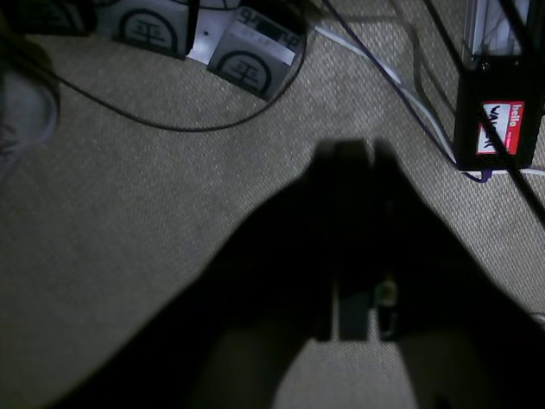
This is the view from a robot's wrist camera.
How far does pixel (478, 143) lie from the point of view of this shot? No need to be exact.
54 cm
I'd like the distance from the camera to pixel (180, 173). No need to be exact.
72 cm
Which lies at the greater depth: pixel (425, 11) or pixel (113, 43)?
pixel (113, 43)
